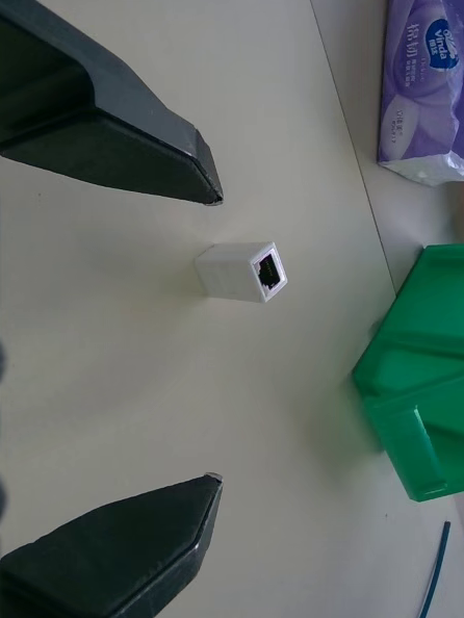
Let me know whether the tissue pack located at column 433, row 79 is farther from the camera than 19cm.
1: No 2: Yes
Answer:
2
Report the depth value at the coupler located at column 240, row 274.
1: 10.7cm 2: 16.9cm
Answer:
2
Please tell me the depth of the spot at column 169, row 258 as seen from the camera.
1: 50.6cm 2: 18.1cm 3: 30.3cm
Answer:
2
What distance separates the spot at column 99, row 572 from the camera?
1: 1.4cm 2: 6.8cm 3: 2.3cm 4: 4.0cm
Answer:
2
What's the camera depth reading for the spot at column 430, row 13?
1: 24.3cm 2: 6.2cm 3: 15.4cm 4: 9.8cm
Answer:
1
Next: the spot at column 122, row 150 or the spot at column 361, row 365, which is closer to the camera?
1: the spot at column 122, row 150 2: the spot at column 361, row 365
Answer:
1
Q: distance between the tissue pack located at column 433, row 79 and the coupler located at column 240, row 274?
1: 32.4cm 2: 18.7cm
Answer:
2
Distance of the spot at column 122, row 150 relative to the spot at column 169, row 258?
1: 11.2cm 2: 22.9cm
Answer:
1
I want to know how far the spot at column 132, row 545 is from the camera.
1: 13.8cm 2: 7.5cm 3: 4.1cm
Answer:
2
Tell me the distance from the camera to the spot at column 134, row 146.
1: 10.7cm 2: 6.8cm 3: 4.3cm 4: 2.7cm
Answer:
2
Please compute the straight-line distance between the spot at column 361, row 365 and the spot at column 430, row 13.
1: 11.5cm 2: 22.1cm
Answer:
2
